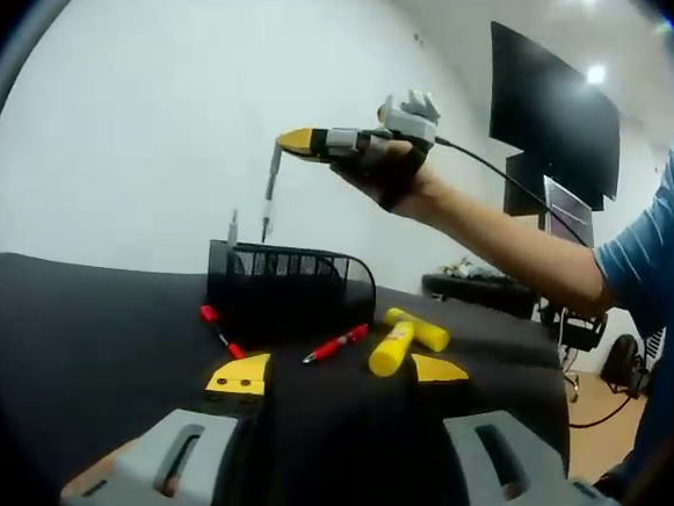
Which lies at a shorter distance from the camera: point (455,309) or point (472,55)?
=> point (455,309)
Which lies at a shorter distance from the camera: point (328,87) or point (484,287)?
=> point (328,87)
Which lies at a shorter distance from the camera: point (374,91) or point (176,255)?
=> point (176,255)
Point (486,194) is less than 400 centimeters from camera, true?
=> yes
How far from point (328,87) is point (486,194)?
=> 188 centimeters
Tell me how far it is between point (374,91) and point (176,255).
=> 95 centimeters
